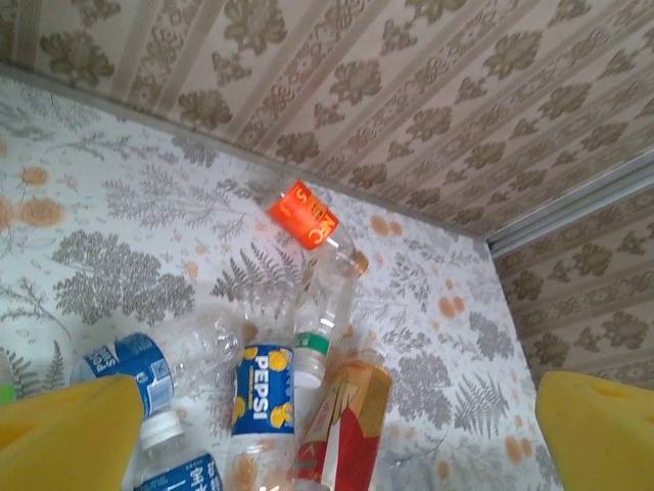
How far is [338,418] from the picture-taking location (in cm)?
38.8

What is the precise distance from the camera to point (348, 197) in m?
0.645

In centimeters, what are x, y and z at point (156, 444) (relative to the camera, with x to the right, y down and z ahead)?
(-13.3, 15.1, 30.1)

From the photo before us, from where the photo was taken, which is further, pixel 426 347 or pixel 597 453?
pixel 426 347

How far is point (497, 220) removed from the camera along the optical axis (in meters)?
0.863

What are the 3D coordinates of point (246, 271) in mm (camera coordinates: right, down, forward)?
(-97, 30, 463)

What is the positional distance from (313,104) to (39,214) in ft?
1.084

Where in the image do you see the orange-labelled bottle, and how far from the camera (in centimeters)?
(308, 217), 48.5 centimeters

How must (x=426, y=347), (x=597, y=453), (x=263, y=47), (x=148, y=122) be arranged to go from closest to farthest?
(x=597, y=453), (x=263, y=47), (x=148, y=122), (x=426, y=347)

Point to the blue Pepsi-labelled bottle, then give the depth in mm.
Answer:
(264,389), 353 mm

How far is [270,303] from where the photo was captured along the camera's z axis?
46.5cm

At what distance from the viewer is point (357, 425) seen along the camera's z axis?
1.263 feet

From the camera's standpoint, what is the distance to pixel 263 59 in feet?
1.489

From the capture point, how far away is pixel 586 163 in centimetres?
70.9

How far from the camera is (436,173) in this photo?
684mm

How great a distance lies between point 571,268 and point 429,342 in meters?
0.396

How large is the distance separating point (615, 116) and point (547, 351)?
1.500 ft

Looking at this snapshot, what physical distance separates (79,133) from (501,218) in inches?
30.45

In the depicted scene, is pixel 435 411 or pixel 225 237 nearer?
pixel 225 237
